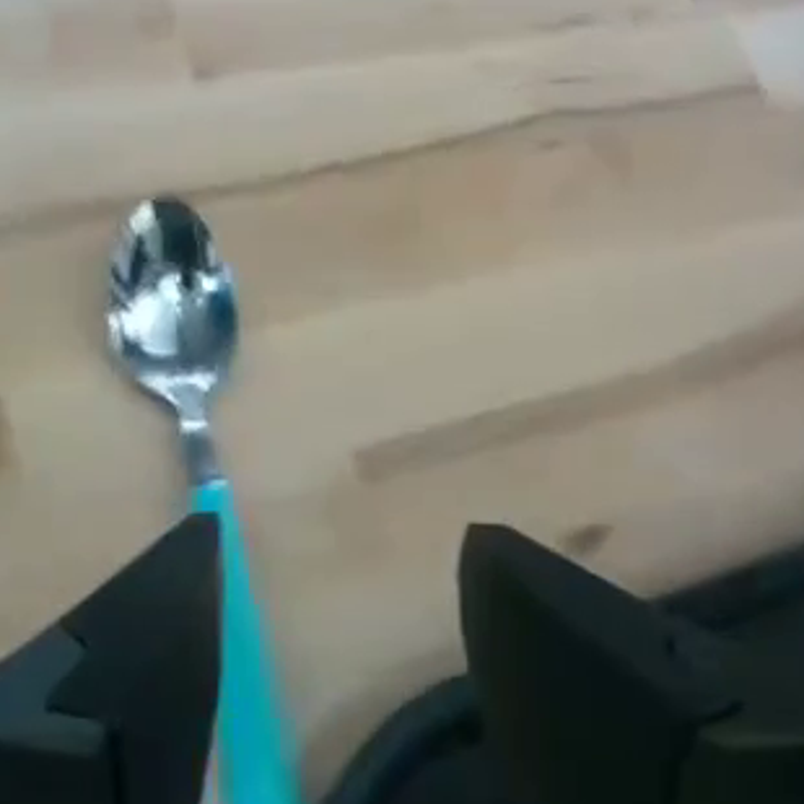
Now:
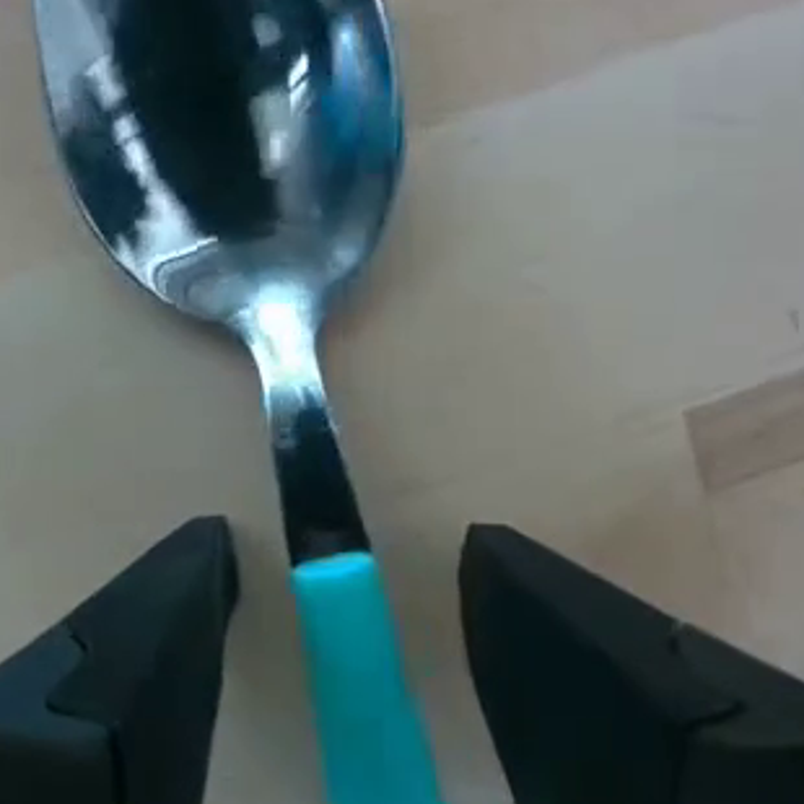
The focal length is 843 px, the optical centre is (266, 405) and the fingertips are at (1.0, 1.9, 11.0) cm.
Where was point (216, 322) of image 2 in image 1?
[161, 394]
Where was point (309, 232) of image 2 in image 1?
[201, 359]
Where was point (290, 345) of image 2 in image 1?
[194, 405]
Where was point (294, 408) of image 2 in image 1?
[195, 425]
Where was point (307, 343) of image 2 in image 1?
[201, 405]
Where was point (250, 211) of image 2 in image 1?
[177, 349]
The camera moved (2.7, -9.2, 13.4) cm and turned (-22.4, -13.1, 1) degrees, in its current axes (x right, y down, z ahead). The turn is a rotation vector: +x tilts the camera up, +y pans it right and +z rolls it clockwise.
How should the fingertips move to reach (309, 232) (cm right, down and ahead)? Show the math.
Match in image 1: (201, 359)
Lens distortion: small
Corrected for the turn = (201, 359) rotated by (22.4, 13.1, -1) degrees = (397, -2)
Disparity in y = -2 - 232 = -234 px
Pixels from centre = -2 - 405 = -407 px
Depth = (focal length * move down - pixels from centre * move ahead) / disparity = (843 * (-9.2) - (-407) * 13.4) / (-234) = (-7755.6 - (-5453.8)) / (-234) = -2301.8 / (-234) = 9.8 cm
Right of the camera = (x - centre x) * depth / focal length = (309 - 266) * 9.8 / 843 = 0.5 cm
Down from the camera = (y - centre y) * depth / focal length = (232 - 405) * 9.8 / 843 = -2.0 cm
From the fingertips = (right, down, depth) - fingertips = (0.5, -2.0, 9.8) - (1.0, 1.9, 11.0) = (-0.5, -3.9, -1.2) cm
Between the fingers? no
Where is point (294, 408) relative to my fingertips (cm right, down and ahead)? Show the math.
Match in image 1: (195, 425)
Lens distortion: small
Corrected for the turn = (195, 425) rotated by (22.4, 13.1, -1) degrees = (391, 78)
Disparity in y = 78 - 408 = -330 px
Pixels from centre = 78 - 405 = -327 px
Depth = (focal length * move down - pixels from centre * move ahead) / disparity = (843 * (-9.2) - (-327) * 13.4) / (-330) = (-7755.6 - (-4381.8)) / (-330) = -3373.8 / (-330) = 10.2 cm
Right of the camera = (x - centre x) * depth / focal length = (294 - 266) * 10.2 / 843 = 0.3 cm
Down from the camera = (y - centre y) * depth / focal length = (408 - 405) * 10.2 / 843 = 0.0 cm
From the fingertips = (right, down, depth) - fingertips = (0.3, 0.0, 10.2) - (1.0, 1.9, 11.0) = (-0.7, -1.9, -0.8) cm
Between the fingers? no
